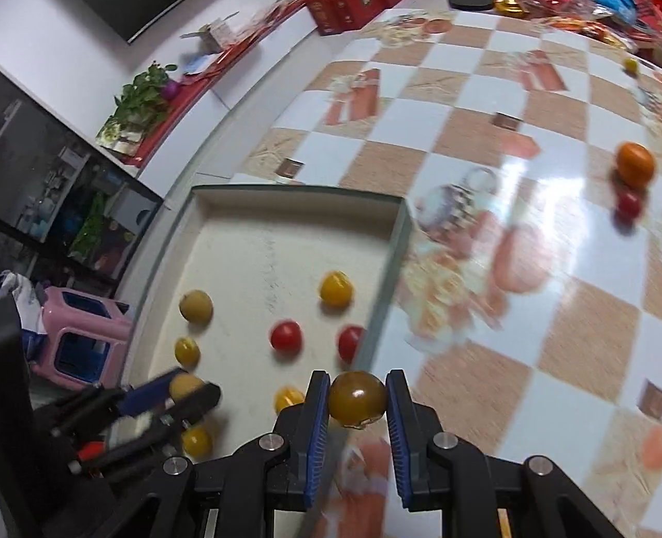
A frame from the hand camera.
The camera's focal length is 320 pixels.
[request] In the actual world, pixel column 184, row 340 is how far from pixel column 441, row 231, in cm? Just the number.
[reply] 21.0
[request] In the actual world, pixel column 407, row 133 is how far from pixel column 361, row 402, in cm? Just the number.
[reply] 23.6
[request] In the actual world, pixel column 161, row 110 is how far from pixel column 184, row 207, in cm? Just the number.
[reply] 141.0
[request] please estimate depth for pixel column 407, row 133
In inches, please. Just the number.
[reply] 10.2
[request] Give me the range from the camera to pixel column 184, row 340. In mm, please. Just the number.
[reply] 230
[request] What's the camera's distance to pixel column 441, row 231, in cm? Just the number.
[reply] 21.0
